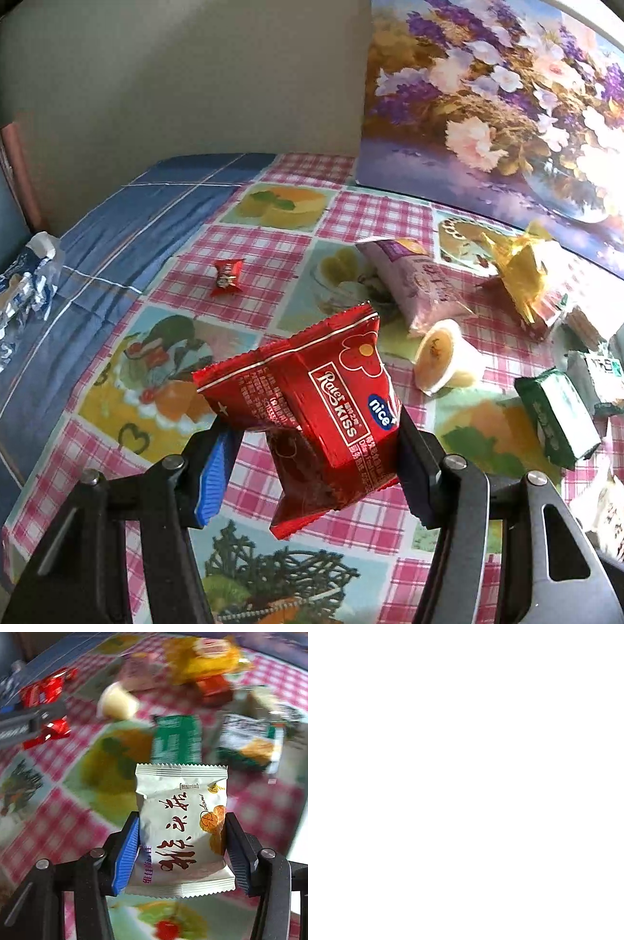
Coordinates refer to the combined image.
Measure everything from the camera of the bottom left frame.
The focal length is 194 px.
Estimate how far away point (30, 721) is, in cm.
10.8
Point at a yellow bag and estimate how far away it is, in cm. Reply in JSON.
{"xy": [204, 659], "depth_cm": 20.4}
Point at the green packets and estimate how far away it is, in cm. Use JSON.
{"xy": [177, 739], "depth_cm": 18.4}
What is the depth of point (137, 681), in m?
0.243
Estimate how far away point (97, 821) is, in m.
0.172
